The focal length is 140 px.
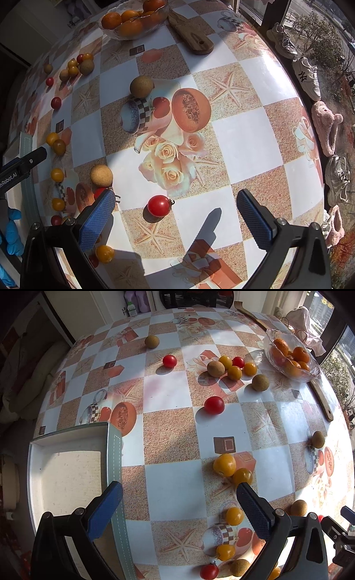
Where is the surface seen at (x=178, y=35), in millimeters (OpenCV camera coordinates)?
(3, -170, 178)

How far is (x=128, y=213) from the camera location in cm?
14.1

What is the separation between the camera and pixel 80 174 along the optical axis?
159mm

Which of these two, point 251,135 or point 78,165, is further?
point 78,165

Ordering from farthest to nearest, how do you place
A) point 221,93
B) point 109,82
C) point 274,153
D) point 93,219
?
point 109,82
point 221,93
point 274,153
point 93,219

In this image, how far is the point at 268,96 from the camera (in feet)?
0.445

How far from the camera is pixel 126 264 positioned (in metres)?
0.128

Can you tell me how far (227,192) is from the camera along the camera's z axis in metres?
0.130

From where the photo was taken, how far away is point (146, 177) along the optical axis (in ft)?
0.475

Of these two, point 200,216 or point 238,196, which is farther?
point 200,216

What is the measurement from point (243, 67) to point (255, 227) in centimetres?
17.0

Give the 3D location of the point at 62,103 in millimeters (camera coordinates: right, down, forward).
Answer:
(-207, -75, 191)

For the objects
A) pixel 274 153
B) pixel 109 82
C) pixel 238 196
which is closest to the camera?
pixel 238 196

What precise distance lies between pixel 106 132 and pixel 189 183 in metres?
0.115

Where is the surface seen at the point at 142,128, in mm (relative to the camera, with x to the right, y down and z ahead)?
(-38, -18, 155)

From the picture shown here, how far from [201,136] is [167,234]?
110mm

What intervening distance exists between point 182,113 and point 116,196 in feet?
0.376

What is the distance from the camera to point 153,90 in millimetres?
163

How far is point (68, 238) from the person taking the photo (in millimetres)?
45

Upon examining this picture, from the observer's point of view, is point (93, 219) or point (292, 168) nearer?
point (93, 219)

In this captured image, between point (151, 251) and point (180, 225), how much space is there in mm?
50

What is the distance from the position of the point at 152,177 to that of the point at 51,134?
18.1 cm

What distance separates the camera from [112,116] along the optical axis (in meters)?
0.164
